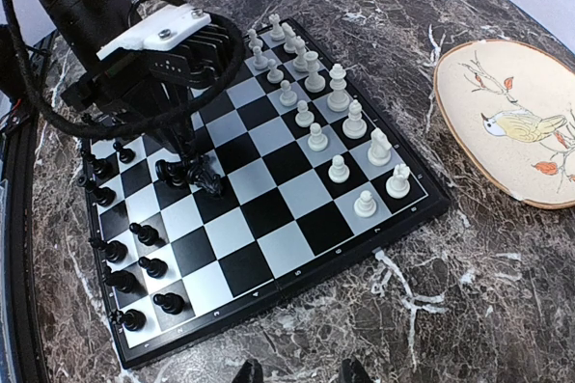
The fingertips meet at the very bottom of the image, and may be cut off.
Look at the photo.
Operator: What is the depth gap between the gripper fingertips and the chessboard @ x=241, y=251, along the approach direction only?
[A] 13.8 centimeters [B] 33.5 centimeters [C] 21.5 centimeters [D] 52.3 centimeters
Robot: [A] 13.8 centimeters
Operator: What is the depth gap between the gripper fingertips and the round beige plate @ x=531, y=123, along the approach direction only?
[A] 7.4 centimeters [B] 20.1 centimeters [C] 12.2 centimeters [D] 4.4 centimeters
Robot: [B] 20.1 centimeters
Operator: wrist view, fingers at the round beige plate, up or down?
[A] down [B] up
Robot: [B] up
Operator: Is the chessboard left or right of the robot hand?
[A] right [B] left
Robot: [B] left
Operator: what sideways move puts the gripper in line with the round beige plate?
[A] right 21.7 centimeters [B] left 21.7 centimeters
Robot: [A] right 21.7 centimeters
